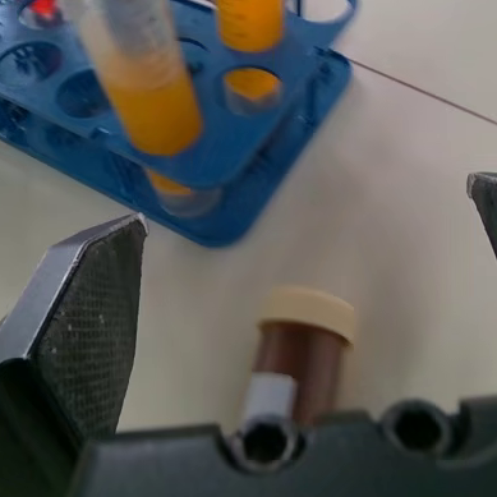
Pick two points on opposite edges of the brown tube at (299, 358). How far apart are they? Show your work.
Actual size ≈ 2.8 cm
Edges: (258, 351), (340, 365)
Apparent size = √((340 − 258)² + (365 − 351)²) = 83 px
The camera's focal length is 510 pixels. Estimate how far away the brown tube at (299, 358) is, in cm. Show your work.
Distance from the camera = focal length × actual size / apparent size = 510 × 2.8 / 83 = 17.2 cm
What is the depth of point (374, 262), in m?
0.204
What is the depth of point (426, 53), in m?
0.274
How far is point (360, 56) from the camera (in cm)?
26.9
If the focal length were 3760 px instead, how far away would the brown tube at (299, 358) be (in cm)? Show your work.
Distance from the camera = focal length × actual size / apparent size = 3760 × 2.8 / 83 = 126.8 cm
